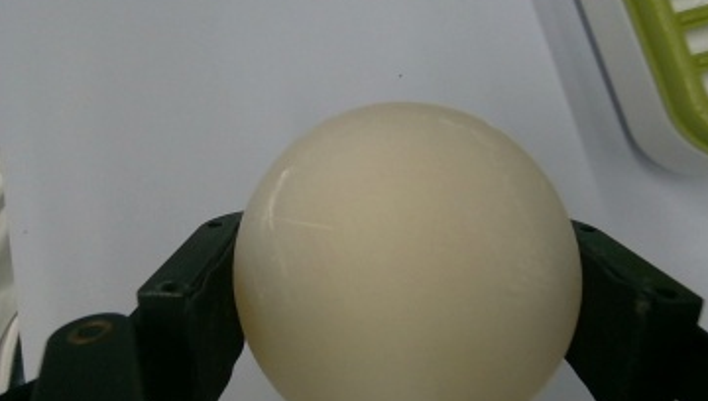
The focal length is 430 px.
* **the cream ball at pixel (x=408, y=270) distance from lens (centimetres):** 7.1
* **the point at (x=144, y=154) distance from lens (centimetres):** 16.7
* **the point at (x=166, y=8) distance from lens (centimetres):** 17.8
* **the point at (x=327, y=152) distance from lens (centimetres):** 7.6
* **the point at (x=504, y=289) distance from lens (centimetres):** 7.2
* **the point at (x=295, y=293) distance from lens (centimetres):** 7.4
